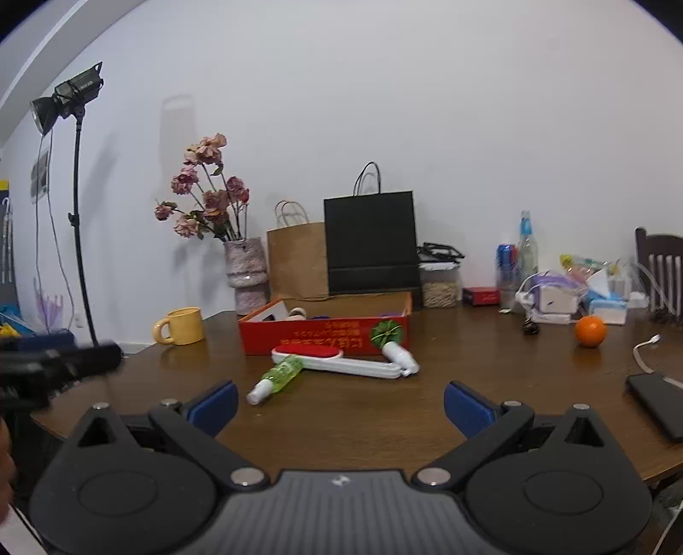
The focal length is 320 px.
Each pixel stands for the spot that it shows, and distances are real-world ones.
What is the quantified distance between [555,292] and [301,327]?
0.563m

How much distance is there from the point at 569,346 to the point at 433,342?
0.273 metres

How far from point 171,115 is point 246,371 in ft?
3.790

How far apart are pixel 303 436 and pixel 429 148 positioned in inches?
34.26

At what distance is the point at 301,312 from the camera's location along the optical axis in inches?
31.36

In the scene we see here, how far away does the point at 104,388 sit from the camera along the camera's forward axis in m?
0.481

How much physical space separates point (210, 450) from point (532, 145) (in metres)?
1.091

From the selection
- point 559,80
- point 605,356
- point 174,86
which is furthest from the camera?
point 174,86

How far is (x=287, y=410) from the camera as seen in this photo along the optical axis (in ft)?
1.334

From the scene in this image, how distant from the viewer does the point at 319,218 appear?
0.982m

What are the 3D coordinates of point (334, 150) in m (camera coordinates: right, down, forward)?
(-0.024, -0.498, 0.919)

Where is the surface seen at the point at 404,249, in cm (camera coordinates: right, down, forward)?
(16.7, -15.9, 83.7)

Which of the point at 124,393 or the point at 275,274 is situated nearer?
the point at 124,393

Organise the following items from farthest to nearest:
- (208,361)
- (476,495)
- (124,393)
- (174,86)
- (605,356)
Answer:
1. (174,86)
2. (208,361)
3. (124,393)
4. (605,356)
5. (476,495)

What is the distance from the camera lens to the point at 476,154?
2.711 ft

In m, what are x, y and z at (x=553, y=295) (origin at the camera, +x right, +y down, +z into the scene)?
(0.477, -0.029, 0.606)

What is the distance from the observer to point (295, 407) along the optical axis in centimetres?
41.1

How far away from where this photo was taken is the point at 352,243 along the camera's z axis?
869 millimetres

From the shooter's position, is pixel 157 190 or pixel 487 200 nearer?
pixel 487 200

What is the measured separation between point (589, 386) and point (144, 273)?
1513 mm

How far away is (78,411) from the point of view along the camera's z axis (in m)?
0.387

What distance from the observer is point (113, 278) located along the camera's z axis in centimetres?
125.1

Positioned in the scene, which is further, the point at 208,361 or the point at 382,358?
the point at 208,361
